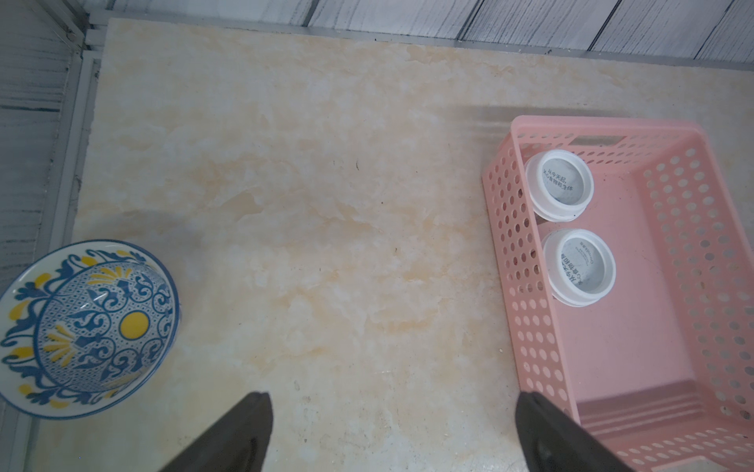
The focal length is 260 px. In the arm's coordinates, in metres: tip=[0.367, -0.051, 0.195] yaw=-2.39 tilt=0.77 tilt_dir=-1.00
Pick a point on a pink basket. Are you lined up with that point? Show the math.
Pink basket: at (642, 362)
Where the gripper would land if it went straight down: (355, 354)
Gap right in the image ≈ 0.339 m
Gap up in the image ≈ -0.015 m
Image right, in the arm's axes = (cos(yaw), sin(yaw)) = (cos(-2.39), sin(-2.39)) = (-0.731, -0.683)
Image up, in the arm's axes = (-sin(yaw), cos(yaw)) = (0.683, -0.731)
Move = gap right * image right + gap up * image up = 0.339 * (-0.731, -0.683) + (-0.015) * (0.683, -0.731) = (-0.258, -0.221) m
Goal = tip + move = (0.367, -0.051) + (-0.258, -0.221) = (0.109, -0.272) m
Length of the move = sqrt((-0.258)^2 + (-0.221)^2) = 0.340 m
Lined up (within 0.02 m)? 0.340 >= 0.02, so no
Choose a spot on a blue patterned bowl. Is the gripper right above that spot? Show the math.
Blue patterned bowl: at (90, 307)
Where the gripper would land if it went straight down: (355, 354)
Gap right in the image ≈ -0.231 m
Gap up in the image ≈ 0.042 m
Image right, in the arm's axes = (cos(yaw), sin(yaw)) = (cos(-2.39), sin(-2.39)) = (-0.731, -0.683)
Image up, in the arm's axes = (-sin(yaw), cos(yaw)) = (0.683, -0.731)
Move = gap right * image right + gap up * image up = -0.231 * (-0.731, -0.683) + 0.042 * (0.683, -0.731) = (0.198, 0.127) m
Goal = tip + move = (0.367, -0.051) + (0.198, 0.127) = (0.565, 0.076) m
Length of the move = sqrt(0.198^2 + 0.127^2) = 0.235 m
Lined up (within 0.02 m)? 0.235 >= 0.02, so no
